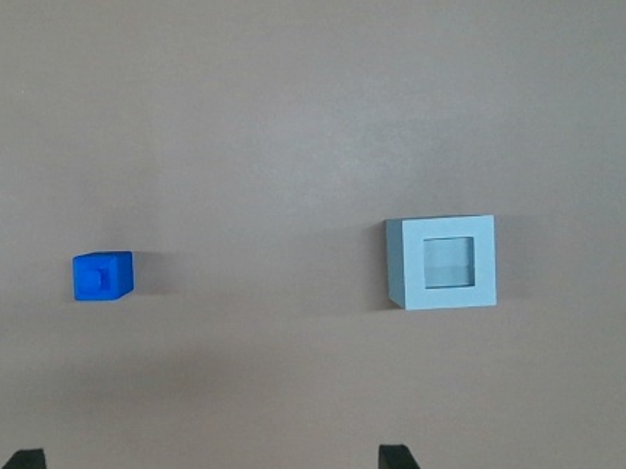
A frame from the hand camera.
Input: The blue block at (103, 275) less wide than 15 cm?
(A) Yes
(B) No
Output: A
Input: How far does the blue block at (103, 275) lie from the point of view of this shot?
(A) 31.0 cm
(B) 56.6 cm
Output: B
